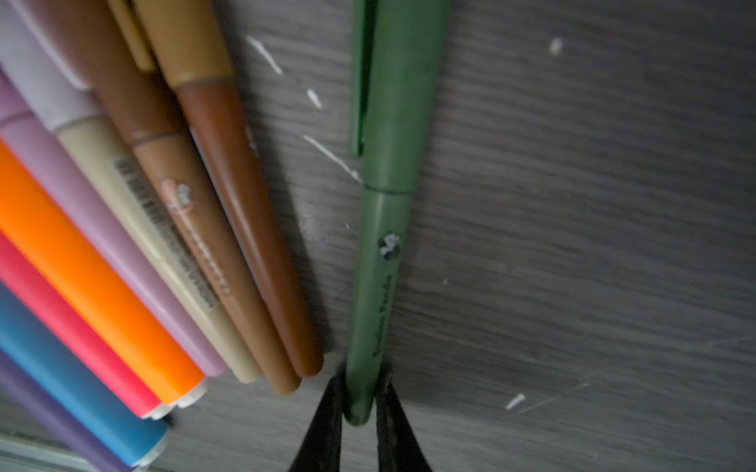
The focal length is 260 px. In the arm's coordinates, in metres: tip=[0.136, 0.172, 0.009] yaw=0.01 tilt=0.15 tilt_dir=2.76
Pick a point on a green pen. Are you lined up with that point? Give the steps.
Green pen: at (378, 286)
Going straight down, the gripper lands at: (359, 389)
Error right in the picture ≈ 0.005 m
Error up in the picture ≈ 0.046 m
Picture right, in the arm's axes = (cos(yaw), sin(yaw)) = (cos(0.01), sin(0.01)) = (1.000, 0.010)
Picture up, in the arm's axes = (-sin(yaw), cos(yaw)) = (-0.010, 1.000)
Move = error right × picture right + error up × picture up = 0.005 × (1.000, 0.010) + 0.046 × (-0.010, 1.000) = (0.005, 0.046) m
Goal = tip + move = (0.136, 0.172) + (0.005, 0.046) = (0.141, 0.218) m
Length of the move = √(0.005² + 0.046²) = 0.046 m
Lined up (within 0.02 m)? 0.046 ≥ 0.02, so no
